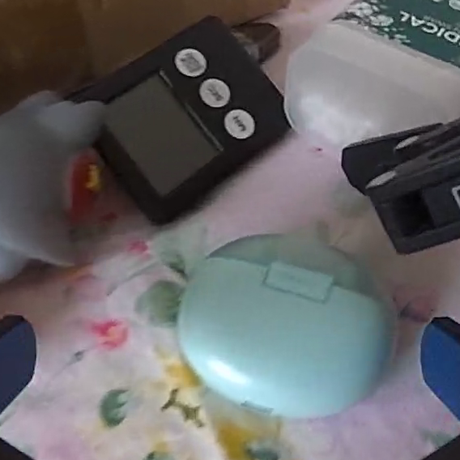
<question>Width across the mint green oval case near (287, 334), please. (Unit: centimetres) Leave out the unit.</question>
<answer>5.9</answer>
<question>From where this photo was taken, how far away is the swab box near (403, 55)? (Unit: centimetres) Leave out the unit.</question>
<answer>18.6</answer>
